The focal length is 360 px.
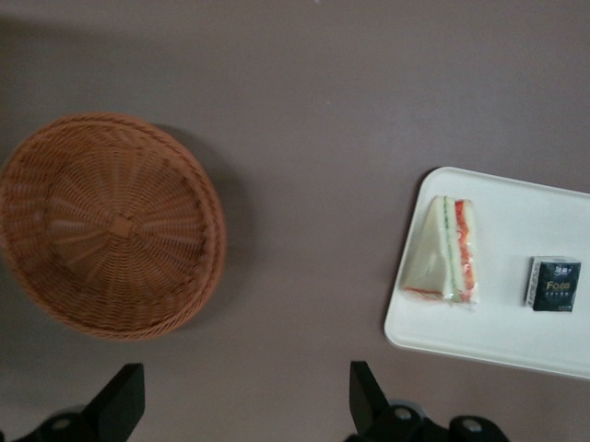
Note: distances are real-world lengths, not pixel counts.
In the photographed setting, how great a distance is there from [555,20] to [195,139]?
474mm

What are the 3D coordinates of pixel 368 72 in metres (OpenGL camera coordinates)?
(0.090, 0.196, -0.454)

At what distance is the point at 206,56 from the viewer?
1.483 feet

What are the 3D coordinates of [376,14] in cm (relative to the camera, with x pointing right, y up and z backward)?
(9.8, 26.2, -44.0)

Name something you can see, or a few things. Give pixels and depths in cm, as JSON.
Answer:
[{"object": "basket", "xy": [111, 226], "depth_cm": 48.6}]

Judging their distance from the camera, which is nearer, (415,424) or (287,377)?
(415,424)

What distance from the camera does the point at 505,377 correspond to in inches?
21.25

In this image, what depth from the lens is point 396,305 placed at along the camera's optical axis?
516 millimetres

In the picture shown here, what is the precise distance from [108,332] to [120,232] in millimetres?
136

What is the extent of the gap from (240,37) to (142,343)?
1.484 feet

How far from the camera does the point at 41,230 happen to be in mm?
479

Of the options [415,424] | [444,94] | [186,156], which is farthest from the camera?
[444,94]

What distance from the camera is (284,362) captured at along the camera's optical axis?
538 millimetres

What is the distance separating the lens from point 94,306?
0.495 metres

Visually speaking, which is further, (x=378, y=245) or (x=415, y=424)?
(x=378, y=245)

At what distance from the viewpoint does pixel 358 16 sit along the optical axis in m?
0.441

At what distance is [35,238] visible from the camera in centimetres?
47.6

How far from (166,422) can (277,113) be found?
0.502 m
